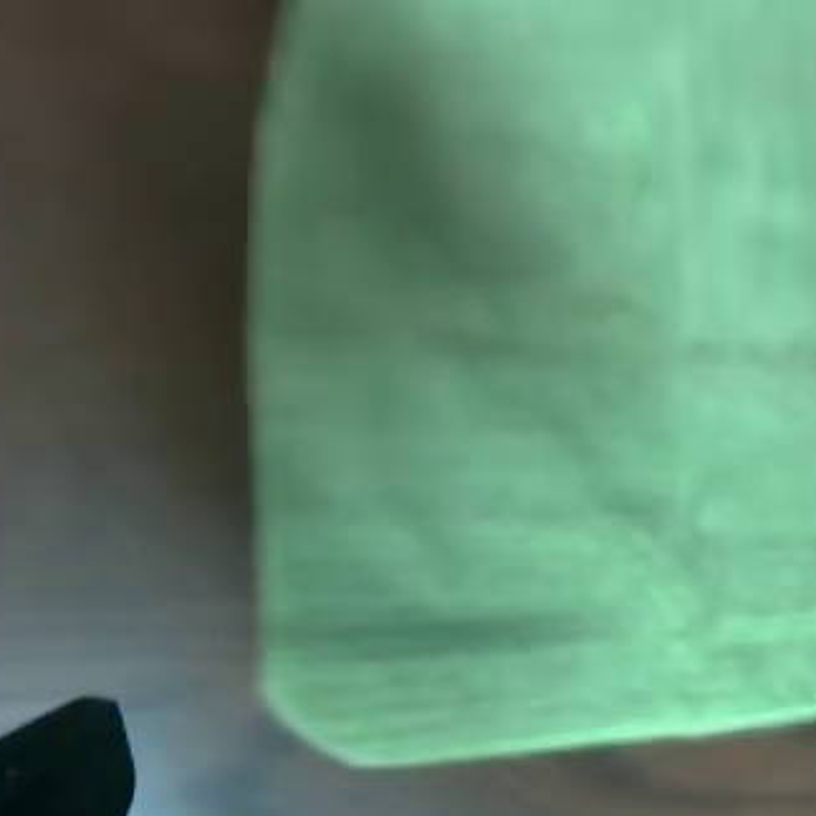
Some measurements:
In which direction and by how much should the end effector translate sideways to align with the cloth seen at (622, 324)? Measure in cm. Right 4.6 cm
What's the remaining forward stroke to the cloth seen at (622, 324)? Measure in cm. 21.6 cm
